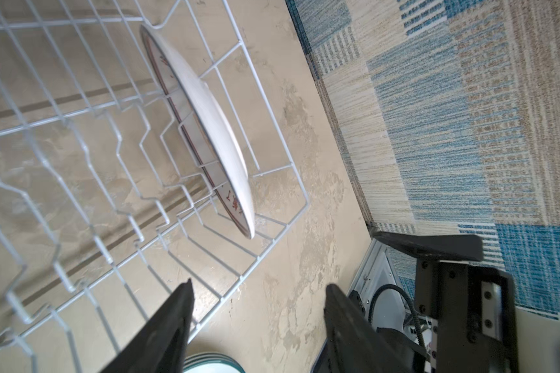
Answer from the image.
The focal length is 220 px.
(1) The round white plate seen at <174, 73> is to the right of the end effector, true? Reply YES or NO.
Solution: NO
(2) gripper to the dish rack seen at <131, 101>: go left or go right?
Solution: left
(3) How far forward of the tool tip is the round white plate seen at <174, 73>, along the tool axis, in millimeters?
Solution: 77 mm
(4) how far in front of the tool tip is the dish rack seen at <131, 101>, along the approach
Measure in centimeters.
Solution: 21.3 cm
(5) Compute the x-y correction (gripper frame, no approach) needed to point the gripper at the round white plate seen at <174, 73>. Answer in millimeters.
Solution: left 50 mm, then up 80 mm
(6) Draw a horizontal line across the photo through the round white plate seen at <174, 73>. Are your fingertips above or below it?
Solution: below
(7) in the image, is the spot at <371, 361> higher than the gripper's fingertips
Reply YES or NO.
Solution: NO
